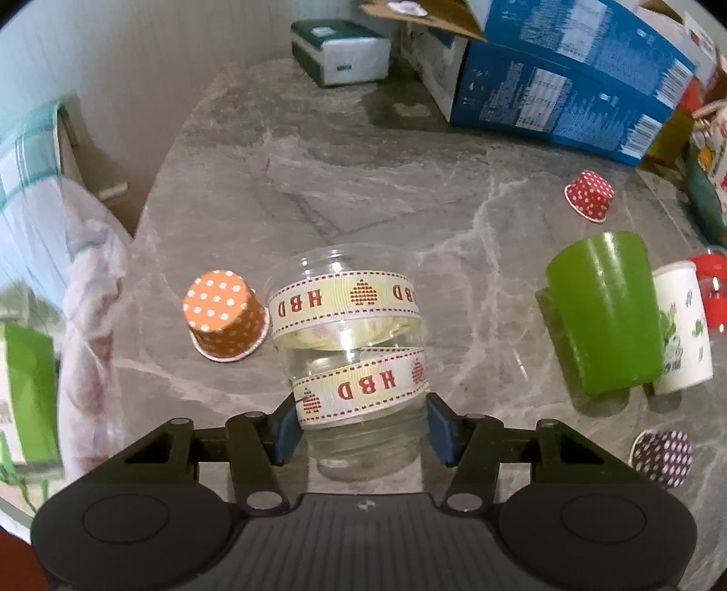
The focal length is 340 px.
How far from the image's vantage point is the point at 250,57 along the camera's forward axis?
37.2 centimetres

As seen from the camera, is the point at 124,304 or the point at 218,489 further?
the point at 124,304

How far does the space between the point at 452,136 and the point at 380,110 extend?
0.081 m

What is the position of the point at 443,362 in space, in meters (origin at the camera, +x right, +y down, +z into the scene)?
(0.045, 0.022, 0.184)

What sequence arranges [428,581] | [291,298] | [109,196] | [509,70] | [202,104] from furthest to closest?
[109,196], [202,104], [509,70], [291,298], [428,581]

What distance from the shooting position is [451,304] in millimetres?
201

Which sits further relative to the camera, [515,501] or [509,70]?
[509,70]

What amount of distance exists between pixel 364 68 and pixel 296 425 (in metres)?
0.389

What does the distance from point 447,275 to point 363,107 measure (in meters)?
0.225

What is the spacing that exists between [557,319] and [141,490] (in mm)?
234

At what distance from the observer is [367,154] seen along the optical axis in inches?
10.40

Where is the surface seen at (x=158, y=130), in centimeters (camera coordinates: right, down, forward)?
(-35.1, -33.0, 43.4)

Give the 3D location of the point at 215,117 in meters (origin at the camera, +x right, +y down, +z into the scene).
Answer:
(-0.160, -0.223, 0.294)

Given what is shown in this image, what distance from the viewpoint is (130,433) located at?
0.501 feet

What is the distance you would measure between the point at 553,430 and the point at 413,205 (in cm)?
19.4

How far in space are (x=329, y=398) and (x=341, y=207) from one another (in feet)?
0.519

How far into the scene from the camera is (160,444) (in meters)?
0.080

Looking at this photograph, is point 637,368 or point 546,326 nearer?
point 637,368

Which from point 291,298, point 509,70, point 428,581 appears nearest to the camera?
point 428,581

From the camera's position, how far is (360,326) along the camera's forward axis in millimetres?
119

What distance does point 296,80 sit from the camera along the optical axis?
0.336 metres

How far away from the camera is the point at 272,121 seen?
287 millimetres

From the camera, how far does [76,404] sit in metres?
0.328
